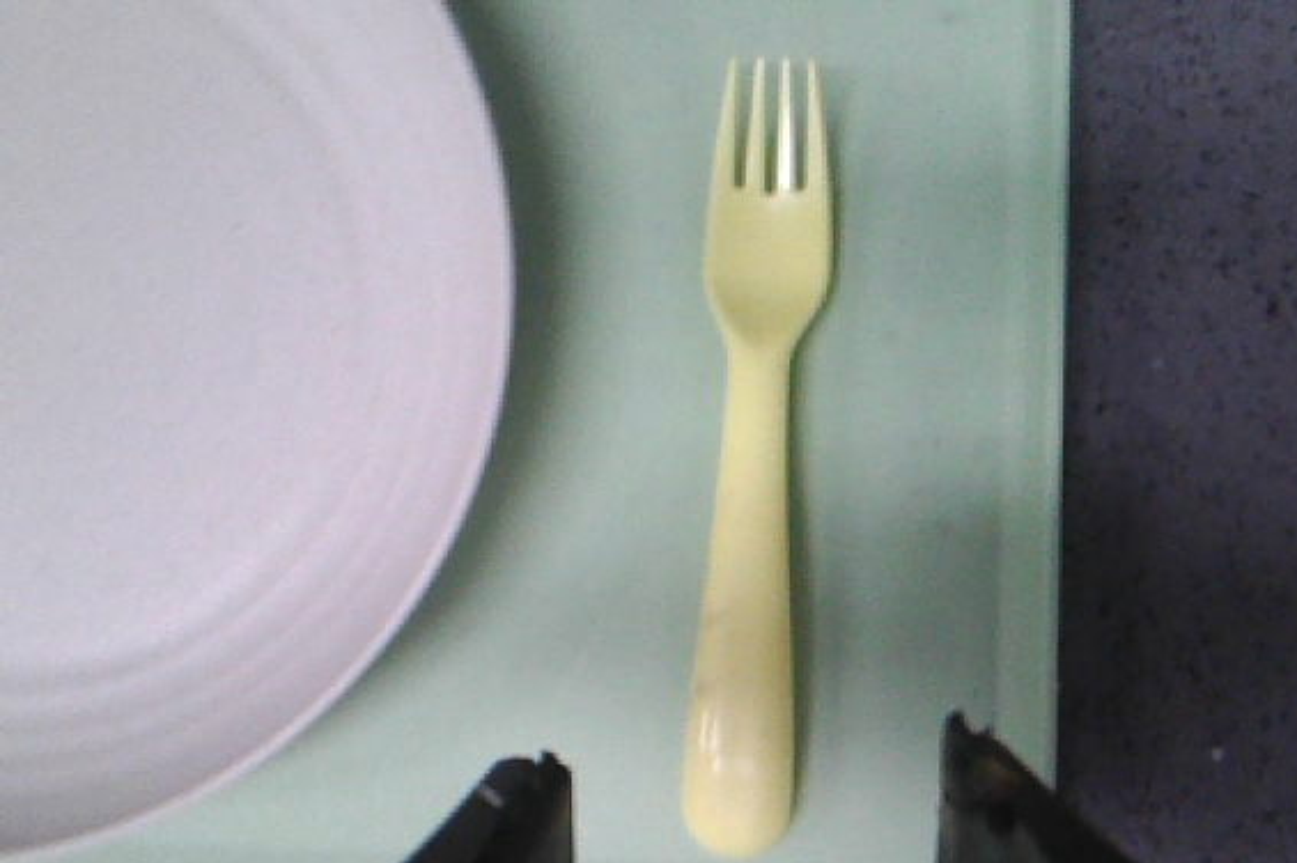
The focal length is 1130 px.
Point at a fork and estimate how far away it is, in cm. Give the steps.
Position in the image: (767, 230)
Edge pixels: (725, 853), (782, 64)
Span in the image = √((782 − 725)² + (853 − 64)²) = 791 px
Actual span ≈ 16.3 cm
Distance = focal length × actual span ÷ span in the image = 1130 × 16.3 ÷ 791 = 23.3 cm
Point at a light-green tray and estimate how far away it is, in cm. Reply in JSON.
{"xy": [547, 641], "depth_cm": 23.7}
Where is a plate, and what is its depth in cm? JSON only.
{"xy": [258, 223], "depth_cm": 24.0}
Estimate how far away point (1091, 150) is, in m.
0.236
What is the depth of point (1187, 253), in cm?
23.5
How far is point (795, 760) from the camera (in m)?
0.234
